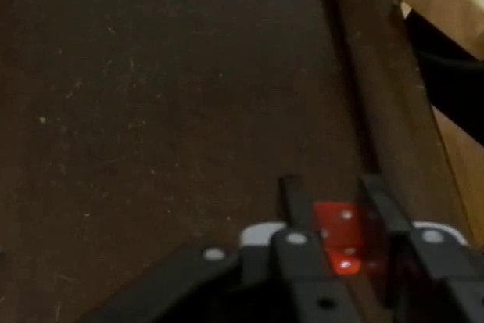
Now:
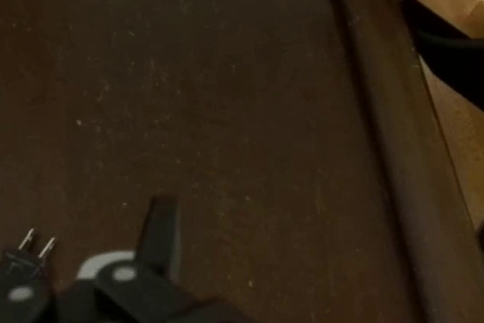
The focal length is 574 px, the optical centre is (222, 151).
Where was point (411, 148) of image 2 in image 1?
[412, 174]
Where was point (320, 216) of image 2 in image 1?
hidden
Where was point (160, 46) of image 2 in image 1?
[141, 46]
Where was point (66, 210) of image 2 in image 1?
[17, 216]
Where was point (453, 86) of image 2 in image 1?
[452, 116]
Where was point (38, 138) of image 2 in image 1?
out of view
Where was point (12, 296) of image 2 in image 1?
on the gripper
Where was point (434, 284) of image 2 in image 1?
out of view
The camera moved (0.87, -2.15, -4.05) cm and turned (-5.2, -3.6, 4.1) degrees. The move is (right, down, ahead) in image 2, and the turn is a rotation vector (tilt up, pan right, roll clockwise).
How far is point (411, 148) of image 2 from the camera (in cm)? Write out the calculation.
Match in image 1: (412, 174)
Lens distortion: small
Corrected for the turn = (412, 174) rotated by (5.2, 3.6, -4.1) degrees = (453, 107)
Shift in x = 453 - 411 = 42 px
Pixels from centre = 453 - 222 = 231 px
Depth = (focal length × move right - pixels from centre × move ahead) / shift = (574 × 0.87 - 231 × (-4.05)) / 42 = (499.38 - (-935.55)) / 42 = 1434.93 / 42 = 34.2 cm
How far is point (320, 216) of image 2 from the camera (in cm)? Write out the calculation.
Match in image 1: hidden, so can't triangulate
Depth ≈ 33.9 cm
